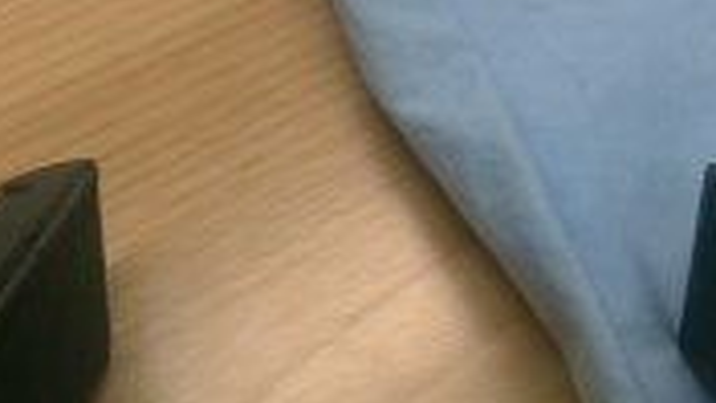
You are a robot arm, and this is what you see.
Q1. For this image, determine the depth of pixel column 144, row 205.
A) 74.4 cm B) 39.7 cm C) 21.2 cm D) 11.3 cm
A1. D)

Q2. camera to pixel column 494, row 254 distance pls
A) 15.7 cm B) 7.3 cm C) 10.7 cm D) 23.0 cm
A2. C)

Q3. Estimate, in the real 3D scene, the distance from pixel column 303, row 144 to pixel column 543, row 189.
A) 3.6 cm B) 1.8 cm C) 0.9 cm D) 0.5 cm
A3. A)

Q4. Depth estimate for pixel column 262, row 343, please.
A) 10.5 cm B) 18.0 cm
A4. A)

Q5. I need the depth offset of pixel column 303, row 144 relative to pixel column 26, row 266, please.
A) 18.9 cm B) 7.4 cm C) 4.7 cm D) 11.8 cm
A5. C)

